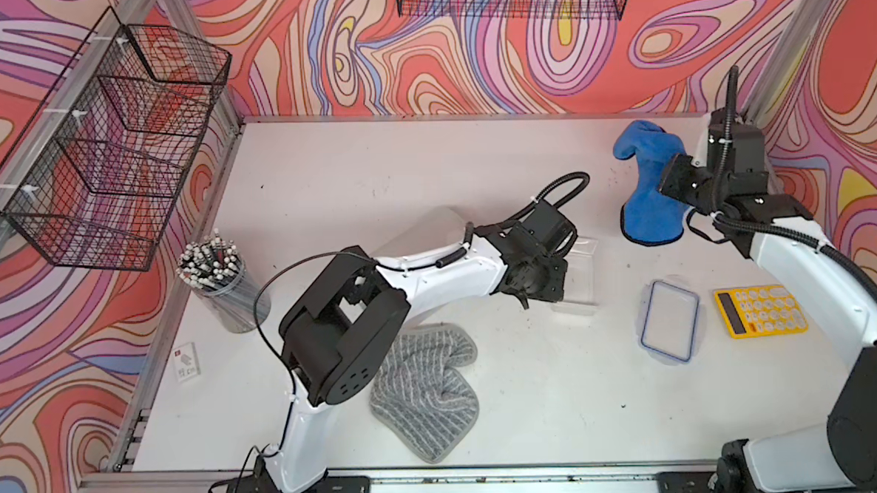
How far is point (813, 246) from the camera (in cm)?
55.3
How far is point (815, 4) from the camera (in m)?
1.013
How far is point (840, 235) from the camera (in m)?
0.972
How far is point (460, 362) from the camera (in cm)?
86.5
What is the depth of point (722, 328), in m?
0.905
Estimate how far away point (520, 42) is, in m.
1.117
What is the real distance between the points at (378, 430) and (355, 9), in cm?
74.7
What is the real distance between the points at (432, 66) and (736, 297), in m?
0.731
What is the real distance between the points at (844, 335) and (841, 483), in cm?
14.6
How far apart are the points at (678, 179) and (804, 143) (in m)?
0.478
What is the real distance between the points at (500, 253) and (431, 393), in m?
0.282
